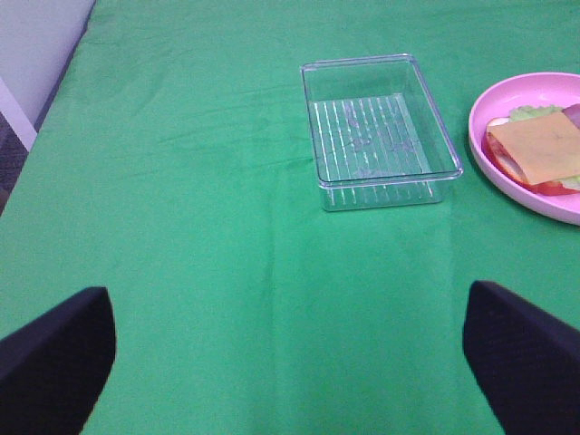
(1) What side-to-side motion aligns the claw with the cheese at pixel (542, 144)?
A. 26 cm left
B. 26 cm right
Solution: B
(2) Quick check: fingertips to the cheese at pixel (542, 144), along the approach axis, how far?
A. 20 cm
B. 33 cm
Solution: B
